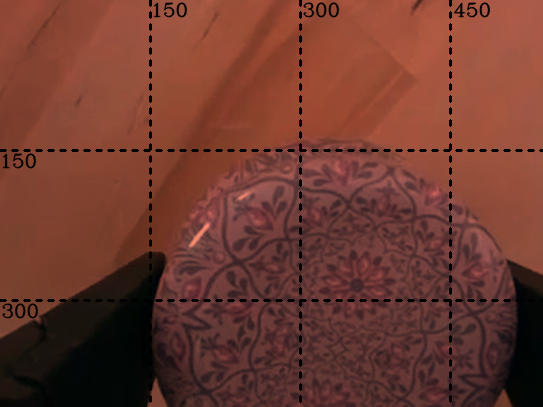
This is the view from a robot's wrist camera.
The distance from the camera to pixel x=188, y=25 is 12.1 centimetres.
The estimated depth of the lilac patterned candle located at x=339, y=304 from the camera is 9.9 centimetres.
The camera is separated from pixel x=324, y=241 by 9.7 centimetres.
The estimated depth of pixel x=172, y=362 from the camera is 9.8 centimetres.
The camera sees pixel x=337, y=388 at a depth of 10.0 centimetres.
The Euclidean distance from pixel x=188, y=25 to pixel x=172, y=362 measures 7.4 centimetres.
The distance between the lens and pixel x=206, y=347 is 9.8 centimetres.
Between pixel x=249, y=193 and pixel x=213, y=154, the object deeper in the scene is pixel x=213, y=154.
